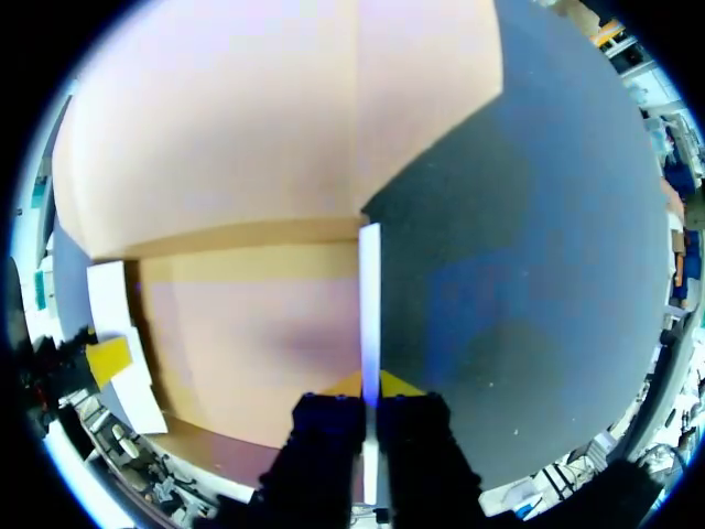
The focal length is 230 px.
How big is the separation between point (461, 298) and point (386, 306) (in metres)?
0.04

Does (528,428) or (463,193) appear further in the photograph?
(528,428)

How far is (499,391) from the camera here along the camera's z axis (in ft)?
0.38

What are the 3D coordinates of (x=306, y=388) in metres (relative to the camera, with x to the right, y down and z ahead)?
(-0.033, 0.056, 0.111)

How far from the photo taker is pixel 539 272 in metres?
0.10

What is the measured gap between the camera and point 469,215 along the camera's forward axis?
10.2cm

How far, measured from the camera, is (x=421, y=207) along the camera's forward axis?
0.335ft

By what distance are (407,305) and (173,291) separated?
138 mm

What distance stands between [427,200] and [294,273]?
2.82 inches

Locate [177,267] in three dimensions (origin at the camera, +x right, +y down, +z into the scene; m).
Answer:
(-0.113, -0.009, 0.102)

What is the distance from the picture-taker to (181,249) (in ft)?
0.32

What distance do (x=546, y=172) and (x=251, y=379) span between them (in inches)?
8.41

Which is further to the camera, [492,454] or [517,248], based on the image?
[492,454]

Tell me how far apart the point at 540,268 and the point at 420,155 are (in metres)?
0.09

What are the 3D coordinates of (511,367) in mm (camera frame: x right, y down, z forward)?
(86, 51, 113)

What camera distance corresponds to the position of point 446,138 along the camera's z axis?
98 mm

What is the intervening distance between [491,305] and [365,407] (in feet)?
0.26

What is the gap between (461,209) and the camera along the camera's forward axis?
4.00 inches

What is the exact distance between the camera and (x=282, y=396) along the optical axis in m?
0.11

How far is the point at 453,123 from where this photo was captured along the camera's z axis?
96 millimetres
